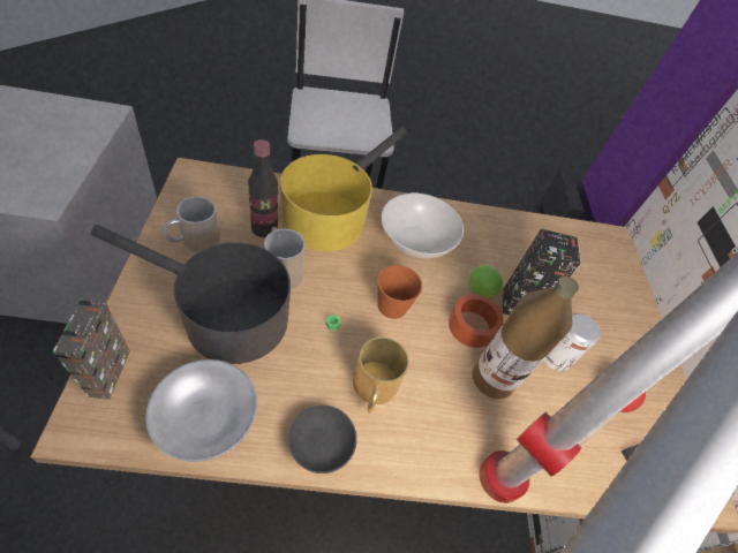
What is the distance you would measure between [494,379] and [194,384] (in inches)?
20.94

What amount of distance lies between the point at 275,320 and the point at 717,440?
67.2cm

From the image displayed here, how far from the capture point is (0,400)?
159.0 cm

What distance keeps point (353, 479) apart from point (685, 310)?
0.547 metres

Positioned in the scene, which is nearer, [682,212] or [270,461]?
[270,461]

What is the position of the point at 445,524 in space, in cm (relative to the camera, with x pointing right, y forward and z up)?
(25.1, 156.0, -81.2)

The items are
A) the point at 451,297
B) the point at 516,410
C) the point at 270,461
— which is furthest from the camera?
the point at 451,297

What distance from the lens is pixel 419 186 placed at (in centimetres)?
257.5

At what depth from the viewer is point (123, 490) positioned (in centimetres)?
148.3

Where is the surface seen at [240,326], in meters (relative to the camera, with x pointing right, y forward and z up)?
(-0.248, 0.921, -0.097)

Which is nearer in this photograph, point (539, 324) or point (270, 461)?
point (539, 324)

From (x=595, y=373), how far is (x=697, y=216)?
1.376ft

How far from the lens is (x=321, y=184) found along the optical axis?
3.825 feet

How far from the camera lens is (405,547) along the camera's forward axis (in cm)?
150.1

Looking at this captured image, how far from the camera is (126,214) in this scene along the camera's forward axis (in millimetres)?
1774

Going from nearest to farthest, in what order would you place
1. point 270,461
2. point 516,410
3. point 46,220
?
1. point 270,461
2. point 516,410
3. point 46,220

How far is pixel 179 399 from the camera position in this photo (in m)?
0.812

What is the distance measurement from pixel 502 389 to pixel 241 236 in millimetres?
635

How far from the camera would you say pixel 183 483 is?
1.520 meters

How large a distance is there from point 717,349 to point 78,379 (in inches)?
32.11

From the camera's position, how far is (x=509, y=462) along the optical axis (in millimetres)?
742

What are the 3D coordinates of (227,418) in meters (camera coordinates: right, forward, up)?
(-0.240, 0.810, -0.242)

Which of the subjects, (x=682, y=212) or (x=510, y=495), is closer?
(x=510, y=495)
